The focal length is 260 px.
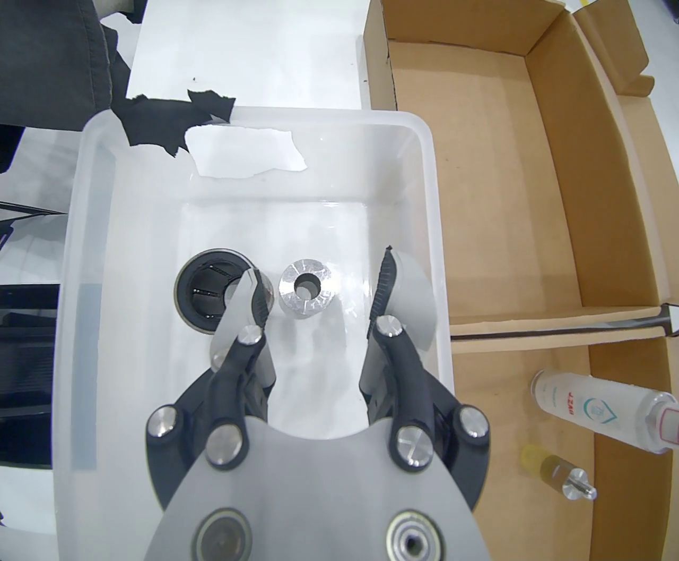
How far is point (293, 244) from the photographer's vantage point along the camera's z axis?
0.749ft

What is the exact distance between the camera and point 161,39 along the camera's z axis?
0.253 m

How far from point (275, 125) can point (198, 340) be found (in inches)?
6.85

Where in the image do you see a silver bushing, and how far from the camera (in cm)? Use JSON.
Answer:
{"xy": [304, 289], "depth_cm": 18.1}

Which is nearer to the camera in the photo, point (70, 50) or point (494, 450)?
point (494, 450)

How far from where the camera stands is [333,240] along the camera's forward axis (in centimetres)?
23.2

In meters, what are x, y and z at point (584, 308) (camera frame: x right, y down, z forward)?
(0.244, 0.038, 0.225)

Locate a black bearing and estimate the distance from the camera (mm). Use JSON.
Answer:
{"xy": [211, 291], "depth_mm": 174}

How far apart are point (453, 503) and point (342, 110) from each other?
0.169m

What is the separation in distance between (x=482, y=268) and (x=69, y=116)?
1.704ft

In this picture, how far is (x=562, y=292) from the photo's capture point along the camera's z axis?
238mm

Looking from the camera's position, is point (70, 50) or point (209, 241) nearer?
point (209, 241)

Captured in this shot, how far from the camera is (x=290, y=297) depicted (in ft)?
0.563

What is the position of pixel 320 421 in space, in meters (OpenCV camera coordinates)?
(-0.008, 0.127, 0.208)

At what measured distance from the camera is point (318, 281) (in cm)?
17.7

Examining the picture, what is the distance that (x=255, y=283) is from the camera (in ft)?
0.361

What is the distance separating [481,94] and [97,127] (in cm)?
34.6

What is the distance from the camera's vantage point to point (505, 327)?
0.534 ft

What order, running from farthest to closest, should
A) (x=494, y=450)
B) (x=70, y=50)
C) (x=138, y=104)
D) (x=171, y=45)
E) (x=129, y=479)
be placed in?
(x=70, y=50)
(x=171, y=45)
(x=494, y=450)
(x=129, y=479)
(x=138, y=104)
